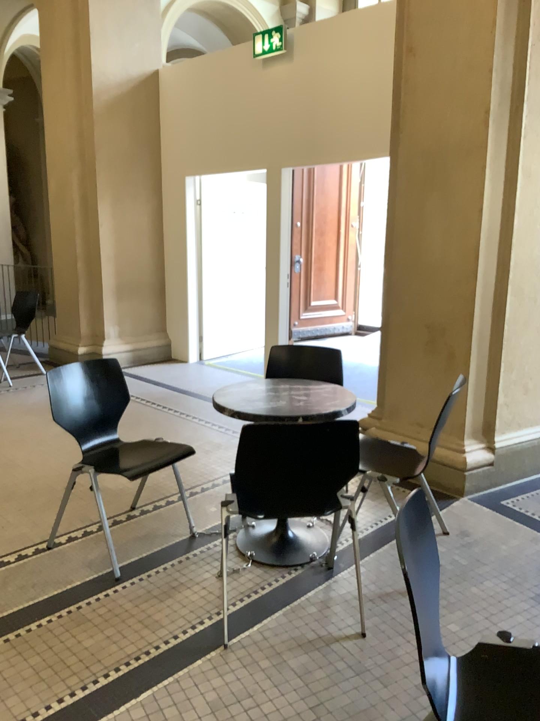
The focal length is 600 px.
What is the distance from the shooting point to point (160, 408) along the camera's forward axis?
4766 millimetres

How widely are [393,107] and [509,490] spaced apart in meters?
2.27

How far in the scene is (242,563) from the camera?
104 inches

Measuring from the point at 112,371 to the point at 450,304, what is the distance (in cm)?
186

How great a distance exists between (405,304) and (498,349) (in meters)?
0.58

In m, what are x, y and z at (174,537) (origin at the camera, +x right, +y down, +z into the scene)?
(-0.46, 0.85, 2.87)

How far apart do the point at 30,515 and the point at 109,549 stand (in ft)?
2.61

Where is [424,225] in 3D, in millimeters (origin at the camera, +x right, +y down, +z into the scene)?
(865, -748, 3393)

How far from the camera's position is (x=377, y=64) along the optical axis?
14.9 feet

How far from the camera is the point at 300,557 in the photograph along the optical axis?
269 centimetres

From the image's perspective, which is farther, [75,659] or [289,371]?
[289,371]

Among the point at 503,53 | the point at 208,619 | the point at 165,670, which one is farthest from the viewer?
the point at 503,53

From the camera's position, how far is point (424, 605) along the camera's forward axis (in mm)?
1549

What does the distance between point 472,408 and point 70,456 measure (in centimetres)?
252

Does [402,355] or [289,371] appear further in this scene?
[402,355]

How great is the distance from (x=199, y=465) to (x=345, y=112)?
301 centimetres

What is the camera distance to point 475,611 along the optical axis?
7.60ft

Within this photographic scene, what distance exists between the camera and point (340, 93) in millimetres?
4828

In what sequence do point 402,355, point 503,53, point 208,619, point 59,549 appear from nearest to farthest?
point 208,619 < point 59,549 < point 503,53 < point 402,355

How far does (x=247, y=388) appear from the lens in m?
2.86

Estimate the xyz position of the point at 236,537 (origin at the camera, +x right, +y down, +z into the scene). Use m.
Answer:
(-0.16, 0.82, 2.76)

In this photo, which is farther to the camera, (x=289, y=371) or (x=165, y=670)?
(x=289, y=371)

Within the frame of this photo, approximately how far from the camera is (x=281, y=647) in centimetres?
211
